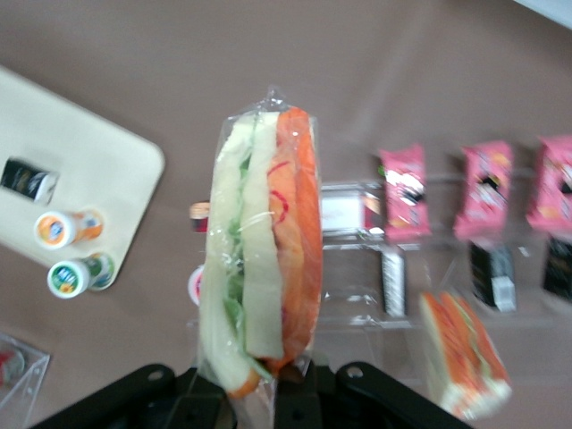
nearest to cam (the surface at (190, 254)|the sandwich near (264, 251)) = sandwich near (264, 251)
depth at the surface at (385, 34) (cm) = 52
farther one between the surface at (285, 362) and the surface at (217, 14) = surface at (217, 14)
depth of the surface at (61, 85) (cm) = 57
the surface at (259, 17) distance from lens (cm) = 53
estimated depth of the surface at (363, 264) (cm) = 54
